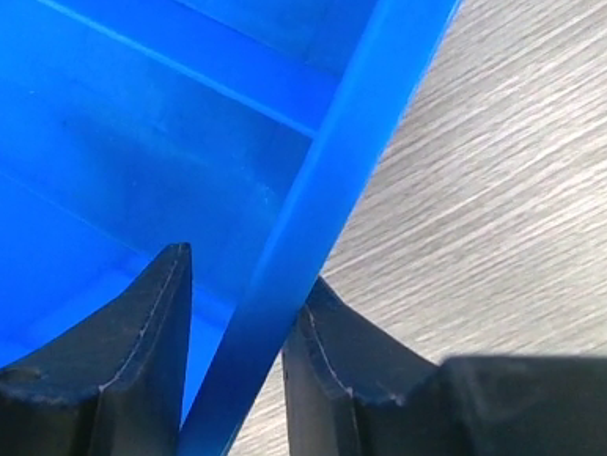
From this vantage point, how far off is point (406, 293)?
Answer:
0.223 meters, roughly.
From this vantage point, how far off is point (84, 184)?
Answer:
0.200 meters, roughly.
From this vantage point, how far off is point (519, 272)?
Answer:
0.218 meters, roughly.
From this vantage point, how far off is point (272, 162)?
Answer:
0.182 meters, roughly.
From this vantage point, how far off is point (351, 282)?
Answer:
0.223 meters, roughly.
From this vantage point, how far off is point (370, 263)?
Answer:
0.221 meters, roughly.
